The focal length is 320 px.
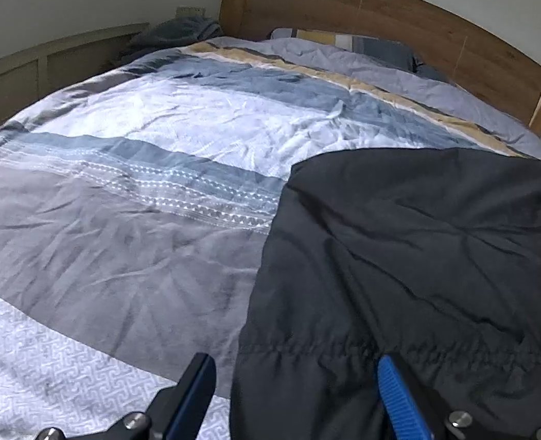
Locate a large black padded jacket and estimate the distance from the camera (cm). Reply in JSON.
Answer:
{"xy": [483, 288], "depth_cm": 13.0}

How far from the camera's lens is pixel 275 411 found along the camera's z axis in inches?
4.26

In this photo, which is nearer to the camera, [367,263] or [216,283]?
[367,263]

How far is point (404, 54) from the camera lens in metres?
1.25

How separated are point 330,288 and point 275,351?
0.04 m

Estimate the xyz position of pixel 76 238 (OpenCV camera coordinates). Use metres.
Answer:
(-0.163, 0.008, 0.231)

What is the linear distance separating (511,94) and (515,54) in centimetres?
23.1

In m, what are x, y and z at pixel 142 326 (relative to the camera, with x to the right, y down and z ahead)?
(-0.083, 0.065, 0.183)

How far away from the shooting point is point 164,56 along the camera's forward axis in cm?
82.9

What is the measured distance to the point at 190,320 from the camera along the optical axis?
194 mm

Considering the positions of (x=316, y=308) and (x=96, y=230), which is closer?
(x=316, y=308)

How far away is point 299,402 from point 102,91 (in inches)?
26.89

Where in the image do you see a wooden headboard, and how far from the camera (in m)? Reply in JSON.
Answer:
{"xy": [380, 15], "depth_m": 1.227}

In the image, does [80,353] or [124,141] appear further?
[124,141]

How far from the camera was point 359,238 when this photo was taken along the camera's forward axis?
170mm

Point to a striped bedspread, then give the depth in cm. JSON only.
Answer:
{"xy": [97, 216], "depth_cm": 25.5}

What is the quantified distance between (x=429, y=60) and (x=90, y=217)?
159.2 centimetres

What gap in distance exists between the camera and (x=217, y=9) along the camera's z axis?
137.7 cm

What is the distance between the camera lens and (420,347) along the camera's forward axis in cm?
12.4

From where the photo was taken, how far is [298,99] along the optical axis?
2.165ft
